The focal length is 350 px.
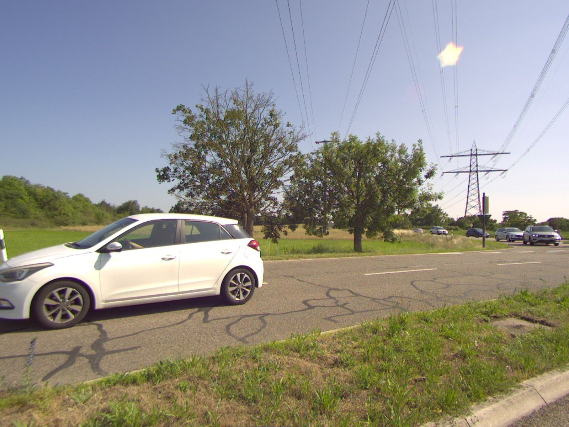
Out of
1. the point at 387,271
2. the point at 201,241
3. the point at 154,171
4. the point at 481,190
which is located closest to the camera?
the point at 201,241

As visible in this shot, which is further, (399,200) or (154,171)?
(399,200)

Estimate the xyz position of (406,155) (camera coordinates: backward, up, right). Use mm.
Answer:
(-16846, 2647, 5775)

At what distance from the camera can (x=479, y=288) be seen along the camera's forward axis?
298 inches

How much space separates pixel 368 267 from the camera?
10.3 metres

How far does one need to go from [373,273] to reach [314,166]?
1151cm

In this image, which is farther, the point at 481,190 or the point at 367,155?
the point at 481,190

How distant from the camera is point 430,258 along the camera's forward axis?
13.0 meters

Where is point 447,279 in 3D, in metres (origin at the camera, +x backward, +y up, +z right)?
(-8.53, -1.52, 3.91)

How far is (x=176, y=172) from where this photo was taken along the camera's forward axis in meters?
13.3

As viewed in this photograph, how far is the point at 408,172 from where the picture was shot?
17411mm

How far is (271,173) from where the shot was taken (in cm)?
1468

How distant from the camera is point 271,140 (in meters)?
15.2

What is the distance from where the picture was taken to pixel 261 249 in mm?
6156

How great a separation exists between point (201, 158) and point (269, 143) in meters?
3.65

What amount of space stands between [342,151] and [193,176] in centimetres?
700

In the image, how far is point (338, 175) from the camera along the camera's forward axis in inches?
616

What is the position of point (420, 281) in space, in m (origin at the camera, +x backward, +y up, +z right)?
(-8.07, -1.50, 3.10)

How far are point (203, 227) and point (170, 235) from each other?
639 mm

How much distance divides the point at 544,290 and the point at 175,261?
22.1ft

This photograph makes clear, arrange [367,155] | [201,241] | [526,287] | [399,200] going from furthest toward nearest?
1. [399,200]
2. [367,155]
3. [526,287]
4. [201,241]

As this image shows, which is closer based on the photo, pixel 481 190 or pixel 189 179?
pixel 189 179

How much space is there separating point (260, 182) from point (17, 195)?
230ft
